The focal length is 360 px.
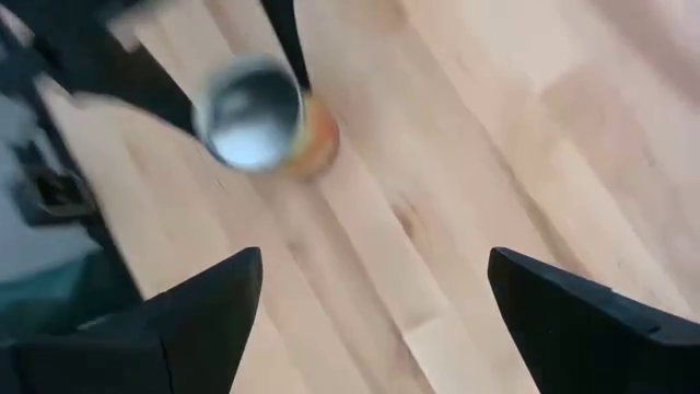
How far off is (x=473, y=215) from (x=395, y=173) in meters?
0.068

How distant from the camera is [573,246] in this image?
0.259 m

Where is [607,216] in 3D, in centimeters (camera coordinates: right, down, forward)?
(18.9, 1.2, 25.5)

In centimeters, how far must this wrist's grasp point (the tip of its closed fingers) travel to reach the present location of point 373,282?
18.7

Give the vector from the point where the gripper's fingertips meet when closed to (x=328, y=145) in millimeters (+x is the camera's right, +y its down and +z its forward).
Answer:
(-25, -59, 155)

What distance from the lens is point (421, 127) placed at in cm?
28.3

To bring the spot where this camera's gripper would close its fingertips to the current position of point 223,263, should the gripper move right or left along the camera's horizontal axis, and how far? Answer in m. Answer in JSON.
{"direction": "left", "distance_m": 0.043}

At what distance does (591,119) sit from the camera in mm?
259

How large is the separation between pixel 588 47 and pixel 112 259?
1.478 feet

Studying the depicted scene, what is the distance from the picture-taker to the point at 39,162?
34.5 cm

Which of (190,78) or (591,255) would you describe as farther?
(190,78)

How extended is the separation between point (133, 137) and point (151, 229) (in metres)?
0.091

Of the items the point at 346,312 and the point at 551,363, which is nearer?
the point at 551,363

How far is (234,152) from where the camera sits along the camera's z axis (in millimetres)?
204

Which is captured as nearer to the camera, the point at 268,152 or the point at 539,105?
the point at 268,152

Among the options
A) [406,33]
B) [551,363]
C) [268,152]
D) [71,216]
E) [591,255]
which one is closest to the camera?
[551,363]

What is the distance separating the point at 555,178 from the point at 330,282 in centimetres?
19.2

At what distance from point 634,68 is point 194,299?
321 millimetres

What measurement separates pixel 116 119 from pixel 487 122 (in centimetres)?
34.3

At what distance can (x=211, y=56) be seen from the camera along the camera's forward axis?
1.064 ft

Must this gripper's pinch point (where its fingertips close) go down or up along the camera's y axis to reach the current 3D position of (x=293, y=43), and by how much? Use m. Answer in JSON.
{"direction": "up", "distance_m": 0.105}

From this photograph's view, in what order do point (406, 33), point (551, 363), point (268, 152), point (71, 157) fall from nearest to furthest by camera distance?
point (551, 363), point (268, 152), point (406, 33), point (71, 157)

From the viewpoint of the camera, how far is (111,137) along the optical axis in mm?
346

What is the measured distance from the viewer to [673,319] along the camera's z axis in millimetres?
64

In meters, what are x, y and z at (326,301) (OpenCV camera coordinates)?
(-0.018, 0.085, 0.297)

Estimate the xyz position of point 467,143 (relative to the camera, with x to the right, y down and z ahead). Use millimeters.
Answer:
(93, -43, 276)

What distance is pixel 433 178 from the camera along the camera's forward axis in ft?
0.921
